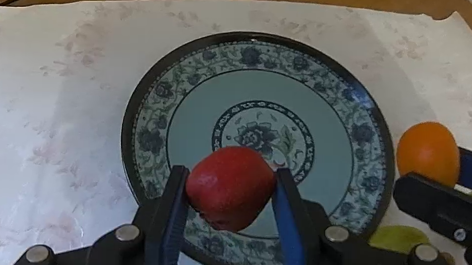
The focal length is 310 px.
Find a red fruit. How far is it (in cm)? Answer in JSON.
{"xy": [231, 185], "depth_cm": 10.0}
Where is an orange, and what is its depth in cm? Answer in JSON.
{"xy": [427, 151], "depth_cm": 11.0}
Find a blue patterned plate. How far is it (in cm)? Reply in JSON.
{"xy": [266, 93], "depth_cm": 21.8}
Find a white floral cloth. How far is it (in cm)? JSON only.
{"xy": [27, 165], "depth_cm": 16.4}
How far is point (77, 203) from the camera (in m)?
0.157
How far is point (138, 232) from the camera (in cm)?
7.8
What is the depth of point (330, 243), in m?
0.073
